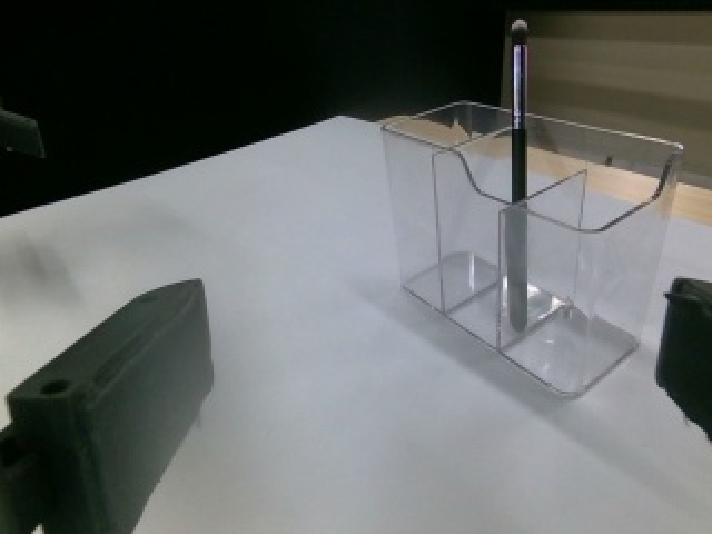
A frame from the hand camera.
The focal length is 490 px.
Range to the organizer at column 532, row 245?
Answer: about 18.6cm
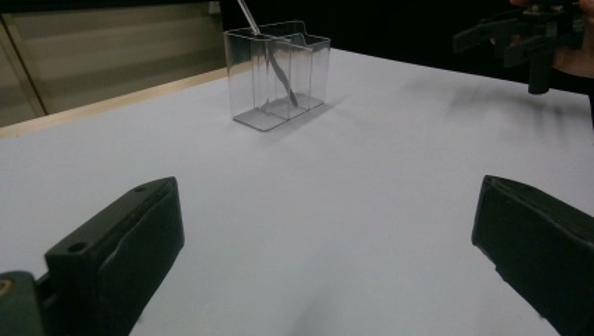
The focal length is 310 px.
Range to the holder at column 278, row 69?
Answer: about 32.3cm
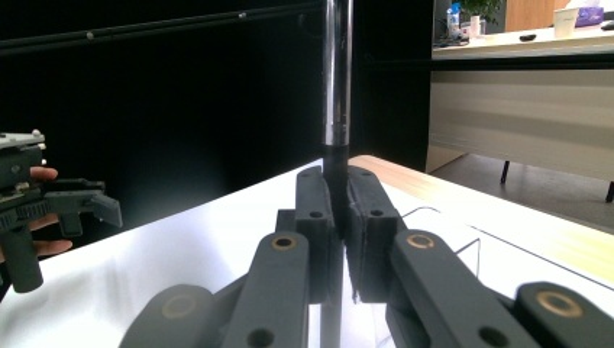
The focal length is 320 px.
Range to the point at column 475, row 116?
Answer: about 144.3cm
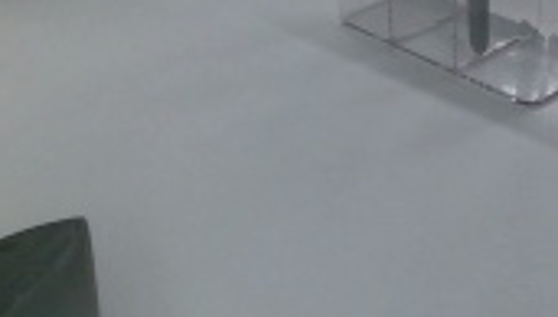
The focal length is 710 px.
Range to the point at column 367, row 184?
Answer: about 24.7cm
